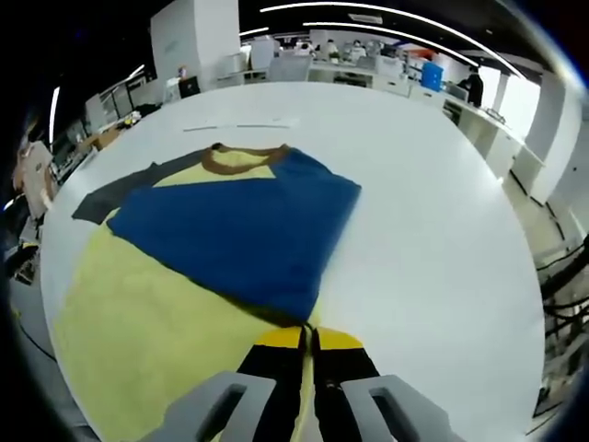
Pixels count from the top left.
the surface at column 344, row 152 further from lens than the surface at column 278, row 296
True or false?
True
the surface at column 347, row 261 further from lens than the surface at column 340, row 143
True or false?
False
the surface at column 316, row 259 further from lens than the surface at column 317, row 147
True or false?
False
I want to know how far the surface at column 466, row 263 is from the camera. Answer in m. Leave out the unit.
0.142
